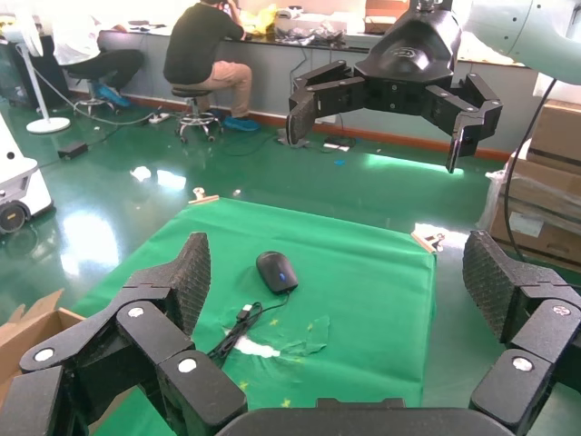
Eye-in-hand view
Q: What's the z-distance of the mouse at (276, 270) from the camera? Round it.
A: About 73 centimetres.
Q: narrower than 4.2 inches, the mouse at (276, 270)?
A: Yes.
